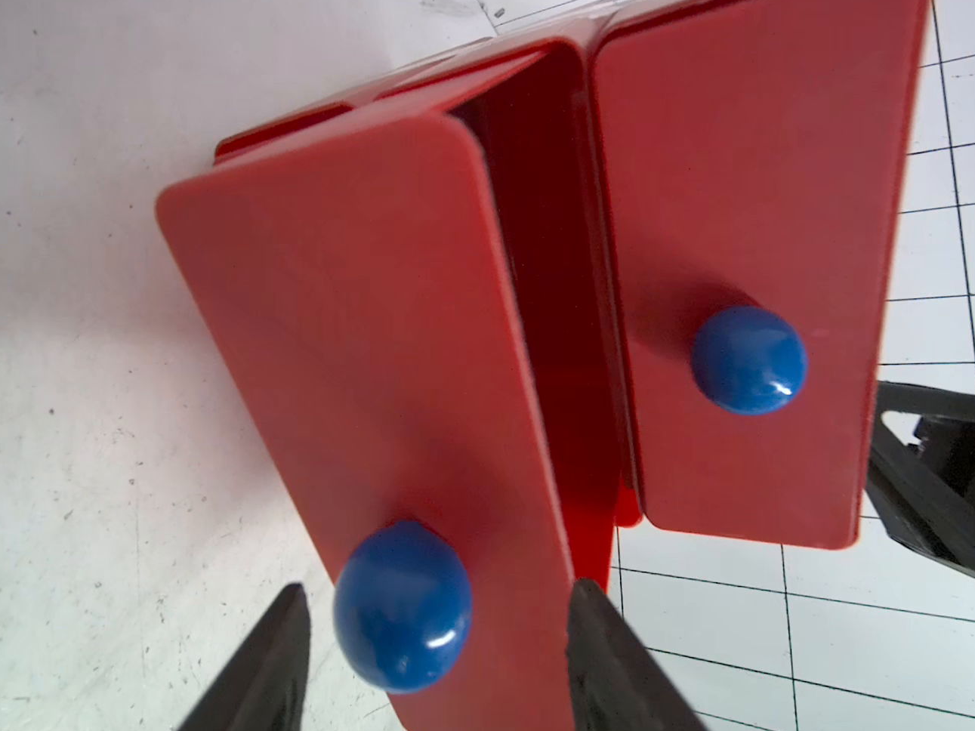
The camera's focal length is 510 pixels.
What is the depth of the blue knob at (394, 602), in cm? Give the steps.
Real span ≈ 2.8 cm
Endpoints: (343, 568), (462, 648)
Apparent span = √((462 - 343)² + (648 - 568)²) = 143 px
Depth = focal length · real span / apparent span = 510 · 2.8 / 143 = 10.0 cm
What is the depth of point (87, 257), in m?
0.162
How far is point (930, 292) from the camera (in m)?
0.493
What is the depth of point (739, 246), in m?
0.150
